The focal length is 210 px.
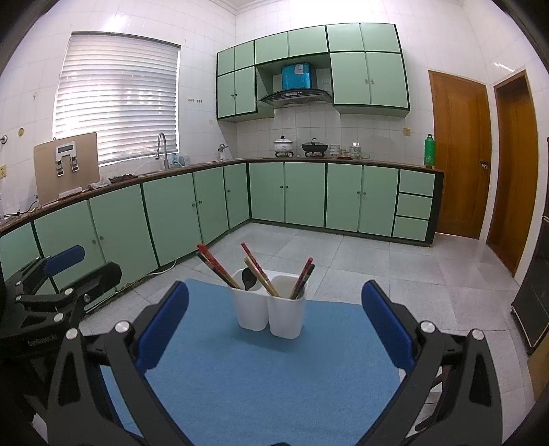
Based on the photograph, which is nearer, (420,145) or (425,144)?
(425,144)

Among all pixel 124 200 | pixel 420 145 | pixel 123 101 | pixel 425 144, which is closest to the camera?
pixel 124 200

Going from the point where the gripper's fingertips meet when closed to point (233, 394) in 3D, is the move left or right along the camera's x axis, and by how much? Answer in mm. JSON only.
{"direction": "left", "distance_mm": 74}

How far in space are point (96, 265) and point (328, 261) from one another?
1772mm

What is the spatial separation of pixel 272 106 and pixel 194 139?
3.620 feet

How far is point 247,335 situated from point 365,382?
0.27m

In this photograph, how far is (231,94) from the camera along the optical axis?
2.31 meters

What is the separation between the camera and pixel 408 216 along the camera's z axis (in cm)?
177.2

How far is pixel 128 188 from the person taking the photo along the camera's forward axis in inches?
47.07

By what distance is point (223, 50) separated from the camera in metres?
2.10

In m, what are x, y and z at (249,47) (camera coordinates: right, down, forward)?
(-0.327, -2.252, 1.952)

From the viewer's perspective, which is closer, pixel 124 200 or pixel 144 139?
pixel 124 200

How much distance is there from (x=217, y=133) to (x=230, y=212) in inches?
47.14

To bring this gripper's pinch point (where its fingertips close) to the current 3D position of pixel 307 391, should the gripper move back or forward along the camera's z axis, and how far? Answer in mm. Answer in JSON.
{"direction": "forward", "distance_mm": 147}

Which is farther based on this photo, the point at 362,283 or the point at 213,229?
the point at 213,229

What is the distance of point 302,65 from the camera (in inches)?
75.95

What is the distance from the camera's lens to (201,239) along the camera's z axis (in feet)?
6.18

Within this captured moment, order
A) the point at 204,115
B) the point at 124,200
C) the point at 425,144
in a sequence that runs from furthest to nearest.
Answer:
the point at 204,115 → the point at 425,144 → the point at 124,200

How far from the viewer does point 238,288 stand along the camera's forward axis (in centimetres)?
40.7

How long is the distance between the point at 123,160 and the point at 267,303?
200.0cm

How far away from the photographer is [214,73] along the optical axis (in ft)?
7.44

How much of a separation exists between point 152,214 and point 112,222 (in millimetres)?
339

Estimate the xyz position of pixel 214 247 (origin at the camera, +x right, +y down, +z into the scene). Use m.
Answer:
(-0.590, 0.220, 1.984)

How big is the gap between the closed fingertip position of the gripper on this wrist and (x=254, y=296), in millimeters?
268

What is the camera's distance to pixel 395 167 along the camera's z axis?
169.6 cm

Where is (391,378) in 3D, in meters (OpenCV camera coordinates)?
(0.216, 0.285, 0.268)

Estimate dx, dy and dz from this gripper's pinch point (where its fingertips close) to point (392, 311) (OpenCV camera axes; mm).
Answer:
(55, 5, -45)
